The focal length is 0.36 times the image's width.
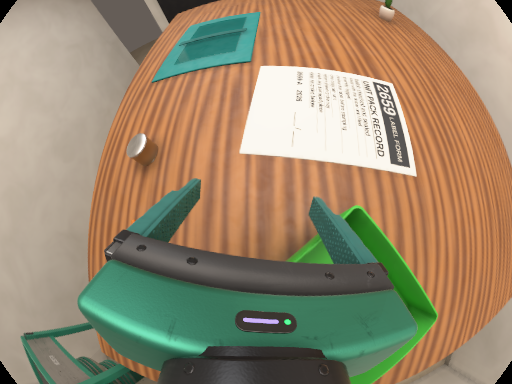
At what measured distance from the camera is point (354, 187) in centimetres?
32.1

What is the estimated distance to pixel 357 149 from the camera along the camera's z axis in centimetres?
33.7

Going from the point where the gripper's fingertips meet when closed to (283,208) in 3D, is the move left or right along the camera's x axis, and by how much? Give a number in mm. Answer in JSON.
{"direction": "right", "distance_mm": 49}

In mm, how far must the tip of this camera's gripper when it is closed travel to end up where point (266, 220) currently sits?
132

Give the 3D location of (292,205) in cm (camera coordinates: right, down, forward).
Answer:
(6.6, 2.5, 33.1)

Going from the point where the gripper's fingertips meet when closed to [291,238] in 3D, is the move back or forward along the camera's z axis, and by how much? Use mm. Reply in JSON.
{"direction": "forward", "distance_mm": 107}

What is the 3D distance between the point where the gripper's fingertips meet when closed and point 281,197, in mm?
138

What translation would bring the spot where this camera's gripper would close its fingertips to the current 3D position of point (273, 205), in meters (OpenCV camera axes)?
(0.032, 0.018, 0.129)

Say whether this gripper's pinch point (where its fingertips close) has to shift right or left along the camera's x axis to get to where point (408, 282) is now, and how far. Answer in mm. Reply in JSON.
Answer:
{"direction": "right", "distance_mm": 236}

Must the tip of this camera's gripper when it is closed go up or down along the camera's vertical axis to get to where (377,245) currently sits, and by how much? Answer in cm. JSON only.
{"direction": "down", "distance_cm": 7.5}

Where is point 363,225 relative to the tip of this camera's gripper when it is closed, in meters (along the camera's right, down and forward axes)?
(0.157, 0.043, 0.029)

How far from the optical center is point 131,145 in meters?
0.371

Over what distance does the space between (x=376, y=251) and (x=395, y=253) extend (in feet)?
0.187

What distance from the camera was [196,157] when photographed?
15.48 inches

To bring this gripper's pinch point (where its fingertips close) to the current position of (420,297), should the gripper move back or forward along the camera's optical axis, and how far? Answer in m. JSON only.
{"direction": "back", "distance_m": 0.035}

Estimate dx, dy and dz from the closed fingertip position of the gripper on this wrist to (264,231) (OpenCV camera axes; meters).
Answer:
(0.015, 0.064, 0.118)

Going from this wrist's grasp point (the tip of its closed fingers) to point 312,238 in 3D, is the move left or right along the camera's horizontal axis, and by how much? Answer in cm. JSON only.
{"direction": "right", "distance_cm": 9.6}

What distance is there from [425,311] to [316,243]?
0.859 ft

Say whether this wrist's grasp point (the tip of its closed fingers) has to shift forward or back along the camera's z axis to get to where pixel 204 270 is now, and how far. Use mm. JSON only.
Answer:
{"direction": "back", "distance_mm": 144}
